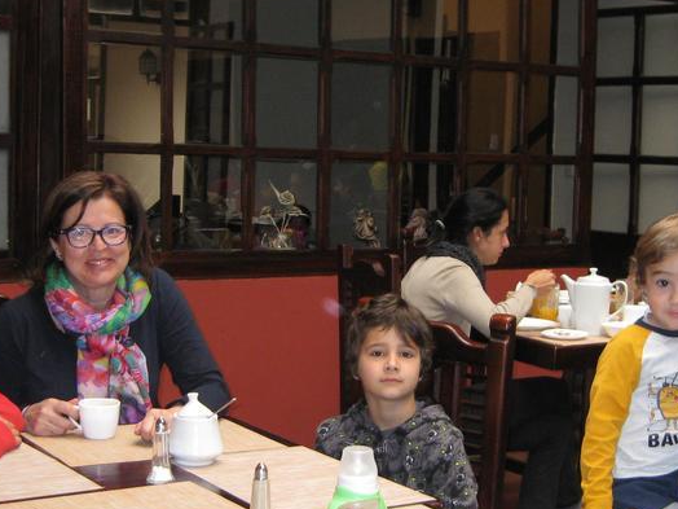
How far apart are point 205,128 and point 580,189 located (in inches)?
77.8

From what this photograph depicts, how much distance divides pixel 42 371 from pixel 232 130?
6.82 ft

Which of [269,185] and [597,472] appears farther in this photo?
[269,185]

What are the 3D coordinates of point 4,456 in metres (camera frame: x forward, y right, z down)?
(2.61, -0.65, 0.39)

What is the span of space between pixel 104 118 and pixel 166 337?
5.29 feet

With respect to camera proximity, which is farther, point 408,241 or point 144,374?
point 408,241

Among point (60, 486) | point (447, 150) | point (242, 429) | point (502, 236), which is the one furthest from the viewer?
point (447, 150)

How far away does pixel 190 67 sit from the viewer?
195 inches

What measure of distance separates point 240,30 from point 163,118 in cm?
47

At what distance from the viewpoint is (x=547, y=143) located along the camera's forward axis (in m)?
6.01

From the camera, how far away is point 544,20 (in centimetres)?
592

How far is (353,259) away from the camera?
17.3ft

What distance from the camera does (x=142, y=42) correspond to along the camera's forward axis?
4.82 metres

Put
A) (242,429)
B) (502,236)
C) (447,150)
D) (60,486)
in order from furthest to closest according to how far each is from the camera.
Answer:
(447,150) > (502,236) > (242,429) > (60,486)

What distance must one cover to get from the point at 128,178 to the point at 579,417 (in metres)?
1.85

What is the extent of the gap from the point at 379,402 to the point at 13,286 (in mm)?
1990

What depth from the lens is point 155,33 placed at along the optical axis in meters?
4.87

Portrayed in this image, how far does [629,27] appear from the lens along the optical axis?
6490 millimetres

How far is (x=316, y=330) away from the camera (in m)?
5.24

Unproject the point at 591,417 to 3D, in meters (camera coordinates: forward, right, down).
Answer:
(2.84, 0.54, 0.35)

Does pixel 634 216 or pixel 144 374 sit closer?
pixel 144 374

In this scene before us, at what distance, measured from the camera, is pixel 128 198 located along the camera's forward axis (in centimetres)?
321

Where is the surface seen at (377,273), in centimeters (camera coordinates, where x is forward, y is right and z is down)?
(415, 12, 6)
